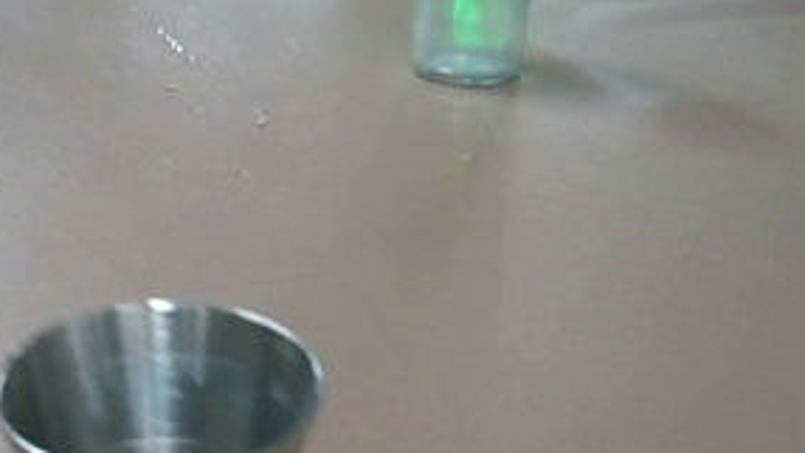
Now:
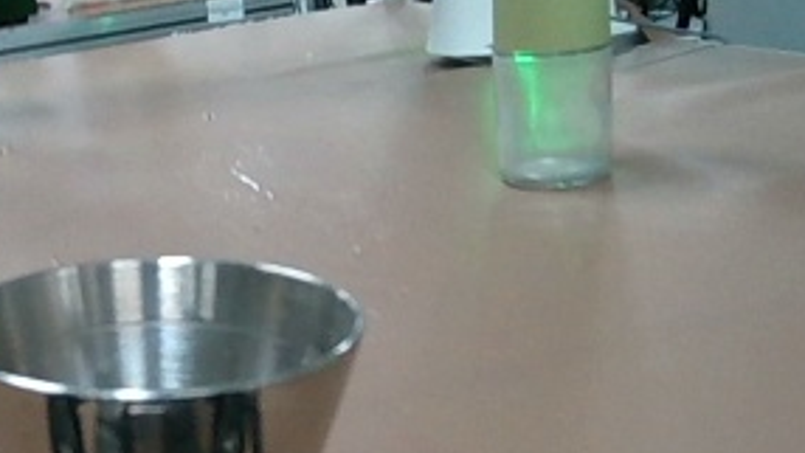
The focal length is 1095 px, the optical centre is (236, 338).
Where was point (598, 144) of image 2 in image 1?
[509, 47]
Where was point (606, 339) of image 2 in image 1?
[475, 230]
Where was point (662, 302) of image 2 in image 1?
[534, 203]
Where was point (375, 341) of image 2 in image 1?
[261, 209]
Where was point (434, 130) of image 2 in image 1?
[363, 14]
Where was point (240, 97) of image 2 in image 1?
out of view
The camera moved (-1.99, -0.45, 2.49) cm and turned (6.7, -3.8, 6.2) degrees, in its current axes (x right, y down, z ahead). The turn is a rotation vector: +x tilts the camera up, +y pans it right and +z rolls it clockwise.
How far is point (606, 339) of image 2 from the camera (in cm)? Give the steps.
In image 1: (475, 230)
Lens distortion: small
Corrected for the turn = (475, 230) rotated by (-6.7, 3.8, -6.2) degrees = (544, 328)
Shift in x = 544 - 606 = -62 px
Pixels from centre = 544 - 236 = 308 px
Depth = (focal length * move right - pixels from centre * move ahead) / shift = (1095 * (-1.99) - 308 * 2.49) / (-62) = (-2179.05 - 766.92) / (-62) = -2945.97 / (-62) = 47.5 cm
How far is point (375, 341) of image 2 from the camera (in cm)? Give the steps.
In image 1: (261, 209)
Lens distortion: small
Corrected for the turn = (261, 209) rotated by (-6.7, 3.8, -6.2) degrees = (326, 331)
Shift in x = 326 - 375 = -49 px
Pixels from centre = 326 - 236 = 90 px
Depth = (focal length * move right - pixels from centre * move ahead) / shift = (1095 * (-1.99) - 90 * 2.49) / (-49) = (-2179.05 - 224.1) / (-49) = -2403.15 / (-49) = 49.0 cm
